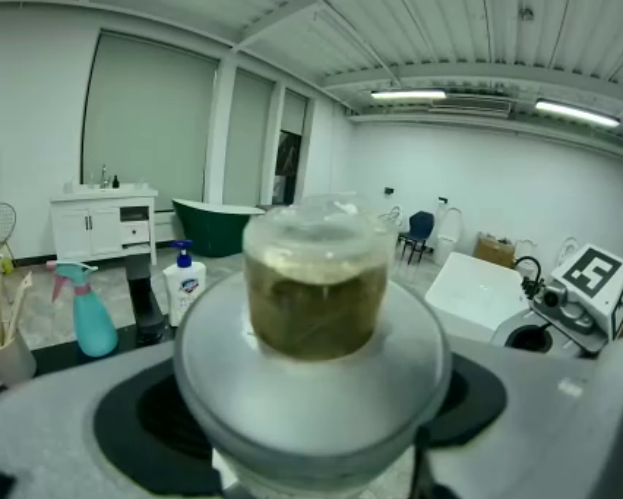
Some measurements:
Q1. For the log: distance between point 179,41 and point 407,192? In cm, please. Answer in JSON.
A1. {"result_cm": 462}

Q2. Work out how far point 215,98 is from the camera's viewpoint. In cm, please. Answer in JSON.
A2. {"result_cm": 241}

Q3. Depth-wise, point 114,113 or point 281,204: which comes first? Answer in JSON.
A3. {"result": "point 114,113"}

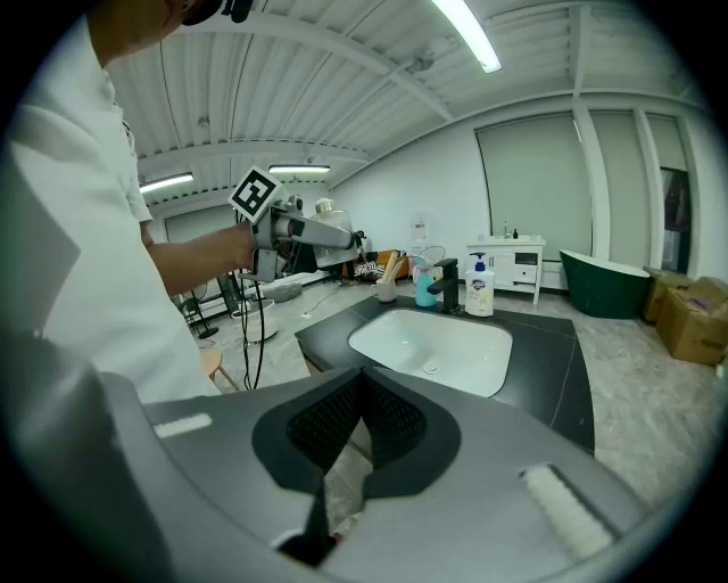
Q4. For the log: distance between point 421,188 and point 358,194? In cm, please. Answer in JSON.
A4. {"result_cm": 172}

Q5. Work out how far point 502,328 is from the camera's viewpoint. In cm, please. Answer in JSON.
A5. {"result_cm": 41}

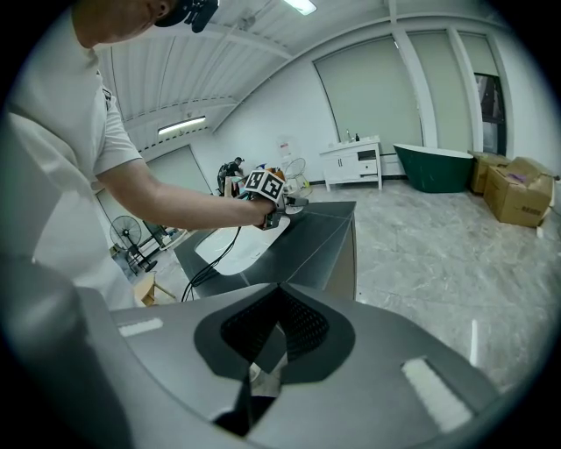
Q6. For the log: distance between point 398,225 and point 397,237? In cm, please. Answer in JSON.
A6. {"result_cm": 19}

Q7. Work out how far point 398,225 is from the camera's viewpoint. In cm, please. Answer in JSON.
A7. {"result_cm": 113}

